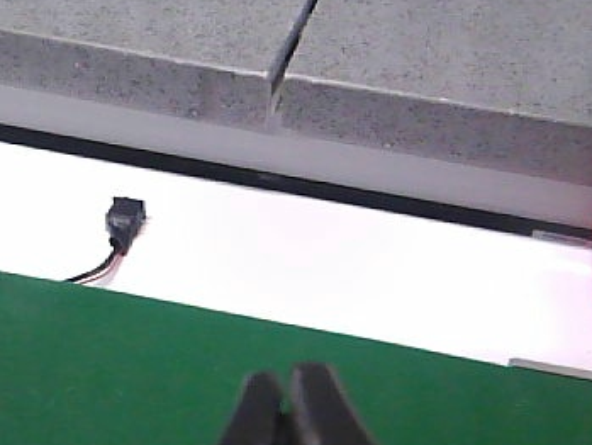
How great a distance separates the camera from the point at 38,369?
0.35 m

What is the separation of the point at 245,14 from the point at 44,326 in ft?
0.88

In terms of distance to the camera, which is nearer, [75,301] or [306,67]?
[75,301]

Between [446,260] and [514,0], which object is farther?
[514,0]

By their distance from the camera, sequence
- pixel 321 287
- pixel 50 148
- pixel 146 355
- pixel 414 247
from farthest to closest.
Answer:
pixel 50 148
pixel 414 247
pixel 321 287
pixel 146 355

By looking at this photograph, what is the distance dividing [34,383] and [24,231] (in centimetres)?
19.0

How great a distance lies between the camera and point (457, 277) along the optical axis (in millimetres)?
512

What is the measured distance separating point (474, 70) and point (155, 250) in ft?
0.74

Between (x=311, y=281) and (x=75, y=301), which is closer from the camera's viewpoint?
(x=75, y=301)

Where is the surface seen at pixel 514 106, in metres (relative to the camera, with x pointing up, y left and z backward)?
(0.067, -0.126, -0.484)

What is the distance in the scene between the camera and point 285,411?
102 mm

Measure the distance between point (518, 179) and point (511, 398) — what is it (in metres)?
0.20

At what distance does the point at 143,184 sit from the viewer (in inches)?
22.04

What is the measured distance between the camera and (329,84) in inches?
19.39

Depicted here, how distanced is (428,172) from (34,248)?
25.0 centimetres

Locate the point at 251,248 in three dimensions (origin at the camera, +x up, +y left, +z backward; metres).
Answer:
(-0.016, 0.028, -0.520)

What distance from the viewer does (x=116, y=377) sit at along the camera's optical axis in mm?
352

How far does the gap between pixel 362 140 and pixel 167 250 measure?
0.453 feet

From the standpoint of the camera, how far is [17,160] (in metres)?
0.57

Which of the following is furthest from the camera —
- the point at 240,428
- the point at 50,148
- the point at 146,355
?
the point at 50,148

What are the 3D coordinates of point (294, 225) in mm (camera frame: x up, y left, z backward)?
(-2, 1, -539)

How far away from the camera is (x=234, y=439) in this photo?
0.09 metres

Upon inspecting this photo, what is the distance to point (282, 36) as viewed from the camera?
529mm
